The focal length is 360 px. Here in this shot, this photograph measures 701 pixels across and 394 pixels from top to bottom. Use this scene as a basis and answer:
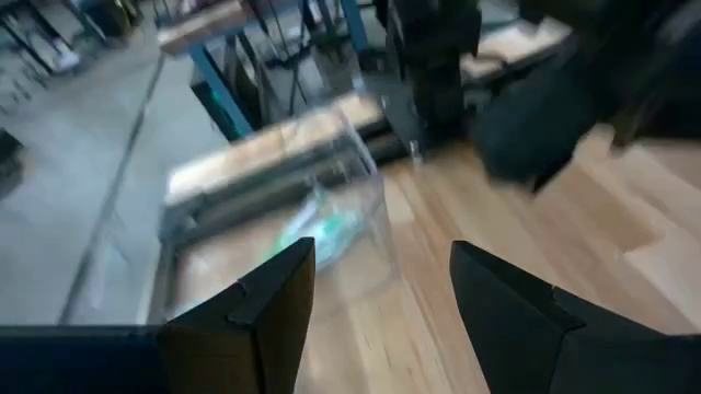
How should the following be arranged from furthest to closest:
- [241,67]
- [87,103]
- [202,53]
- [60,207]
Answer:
[87,103]
[60,207]
[241,67]
[202,53]

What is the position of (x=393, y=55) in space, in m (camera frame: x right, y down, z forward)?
(0.041, -0.144, 0.351)

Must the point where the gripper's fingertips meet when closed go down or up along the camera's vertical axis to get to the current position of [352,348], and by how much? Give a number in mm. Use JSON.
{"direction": "down", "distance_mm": 105}

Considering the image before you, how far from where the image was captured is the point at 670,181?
30.2cm

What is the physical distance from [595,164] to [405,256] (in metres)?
0.202

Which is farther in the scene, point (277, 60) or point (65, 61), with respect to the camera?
point (65, 61)

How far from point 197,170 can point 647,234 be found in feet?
1.789

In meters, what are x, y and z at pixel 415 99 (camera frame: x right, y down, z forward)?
(0.072, -0.115, 0.405)

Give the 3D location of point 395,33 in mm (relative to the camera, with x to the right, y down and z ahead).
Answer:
(41, -156, 331)

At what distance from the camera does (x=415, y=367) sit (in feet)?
0.884

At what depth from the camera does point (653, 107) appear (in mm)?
115

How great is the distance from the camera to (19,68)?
429.0 centimetres

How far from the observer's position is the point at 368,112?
0.491 m

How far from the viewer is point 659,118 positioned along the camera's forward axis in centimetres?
12.4

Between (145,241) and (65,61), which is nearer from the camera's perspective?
(145,241)

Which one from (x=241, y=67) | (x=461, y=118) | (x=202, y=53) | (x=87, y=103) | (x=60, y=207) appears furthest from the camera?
(x=87, y=103)

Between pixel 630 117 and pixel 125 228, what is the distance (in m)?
2.399

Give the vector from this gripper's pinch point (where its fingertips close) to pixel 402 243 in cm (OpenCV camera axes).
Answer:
(3.9, 2.4, 23.7)

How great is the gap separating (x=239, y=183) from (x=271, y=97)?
72.24 inches

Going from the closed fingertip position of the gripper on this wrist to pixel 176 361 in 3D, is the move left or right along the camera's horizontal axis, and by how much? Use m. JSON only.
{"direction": "left", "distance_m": 0.028}

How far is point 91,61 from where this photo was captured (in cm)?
475.7

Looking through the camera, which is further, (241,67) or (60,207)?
(60,207)

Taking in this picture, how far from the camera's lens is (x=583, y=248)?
0.288 metres

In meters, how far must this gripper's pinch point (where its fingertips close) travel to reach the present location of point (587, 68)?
0.095

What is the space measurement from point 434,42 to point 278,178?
23.9cm

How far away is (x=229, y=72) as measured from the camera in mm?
1524

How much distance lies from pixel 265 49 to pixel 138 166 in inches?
48.06
